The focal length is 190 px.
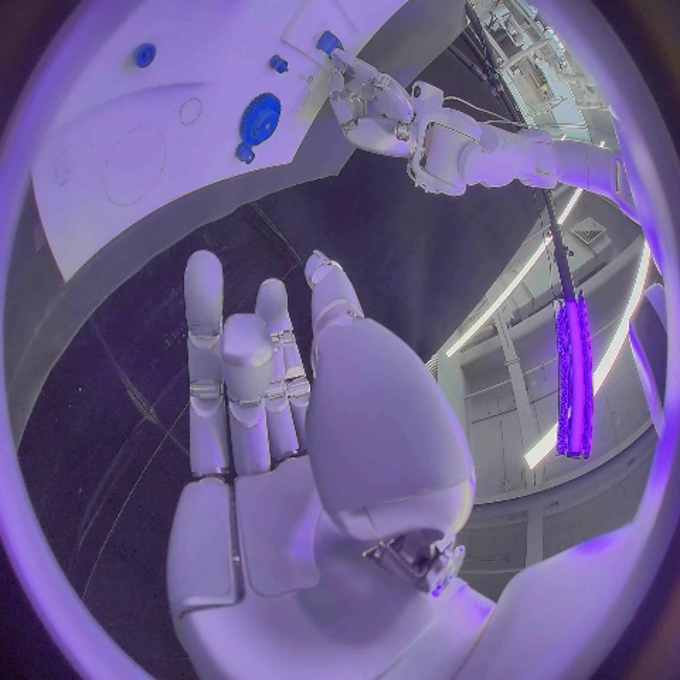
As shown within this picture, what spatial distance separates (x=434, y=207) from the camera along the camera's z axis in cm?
83.9

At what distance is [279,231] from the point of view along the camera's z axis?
86.8 centimetres

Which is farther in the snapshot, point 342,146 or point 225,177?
point 342,146

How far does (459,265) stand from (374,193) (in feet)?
2.029

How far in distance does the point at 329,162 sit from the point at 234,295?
51.7 centimetres

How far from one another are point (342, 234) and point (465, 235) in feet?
2.378

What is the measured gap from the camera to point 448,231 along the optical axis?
35.13 inches

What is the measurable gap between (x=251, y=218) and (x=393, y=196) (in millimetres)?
692

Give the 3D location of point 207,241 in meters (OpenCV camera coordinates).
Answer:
(-0.493, -0.308, 0.617)

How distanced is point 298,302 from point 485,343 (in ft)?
9.106

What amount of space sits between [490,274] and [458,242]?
0.338 m

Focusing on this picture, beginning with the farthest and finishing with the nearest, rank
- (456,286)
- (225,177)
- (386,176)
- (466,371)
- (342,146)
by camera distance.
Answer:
(466,371), (456,286), (386,176), (342,146), (225,177)

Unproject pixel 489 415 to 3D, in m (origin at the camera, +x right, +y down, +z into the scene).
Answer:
(2.281, 0.895, 2.149)

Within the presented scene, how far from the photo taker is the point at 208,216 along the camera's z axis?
0.773ft

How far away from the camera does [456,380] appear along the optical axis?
92.65 inches

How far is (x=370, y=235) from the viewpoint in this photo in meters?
0.933

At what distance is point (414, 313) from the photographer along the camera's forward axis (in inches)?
44.52

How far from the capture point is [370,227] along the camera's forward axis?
0.913 m

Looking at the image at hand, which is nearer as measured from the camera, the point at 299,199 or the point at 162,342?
the point at 162,342

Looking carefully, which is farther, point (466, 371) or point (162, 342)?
point (466, 371)

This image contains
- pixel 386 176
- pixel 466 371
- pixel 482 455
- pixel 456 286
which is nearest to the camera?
pixel 386 176

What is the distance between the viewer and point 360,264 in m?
1.002

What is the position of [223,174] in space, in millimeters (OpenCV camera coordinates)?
(-149, -178, 196)
